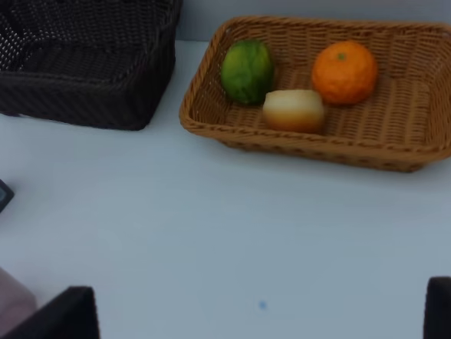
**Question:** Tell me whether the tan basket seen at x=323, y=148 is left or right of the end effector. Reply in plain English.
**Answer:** Aligning the TCP with the tan basket requires a shift to the right.

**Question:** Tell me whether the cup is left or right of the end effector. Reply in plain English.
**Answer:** Aligning the TCP with the cup requires a shift to the left.

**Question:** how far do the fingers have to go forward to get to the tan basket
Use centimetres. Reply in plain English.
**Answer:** Depth-wise, along the approach, the tan basket lies in front of the fingers by 33.7 centimeters.

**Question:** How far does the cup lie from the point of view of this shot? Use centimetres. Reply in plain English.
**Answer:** From the viewpoint of this photo, the cup is 43.2 centimeters away.

